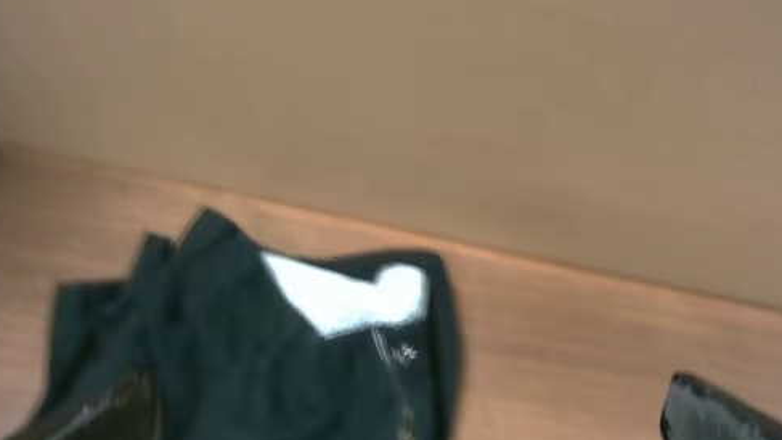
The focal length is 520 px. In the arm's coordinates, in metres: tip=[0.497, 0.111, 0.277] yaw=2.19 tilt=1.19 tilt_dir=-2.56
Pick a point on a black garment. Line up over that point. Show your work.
Black garment: pixel (294, 413)
Spot straight below the gripper: below the image
Offset right in the image ≈ -0.054 m
Offset up in the image ≈ 0.093 m
Image right, in the arm's axes = (cos(yaw), sin(yaw)) = (cos(2.19), sin(2.19)) = (-0.580, 0.814)
Image up, in the arm's axes = (-sin(yaw), cos(yaw)) = (-0.814, -0.580)
Move = offset right · image right + offset up · image up = -0.054 · (-0.580, 0.814) + 0.093 · (-0.814, -0.580) = (-0.044, -0.098) m
Target = tip + move = (0.497, 0.111) + (-0.044, -0.098) = (0.453, 0.013) m
Length of the move = √((-0.044)² + (-0.098)²) = 0.107 m
Already lined up (within 0.02 m)? 0.107 ≥ 0.02, so no
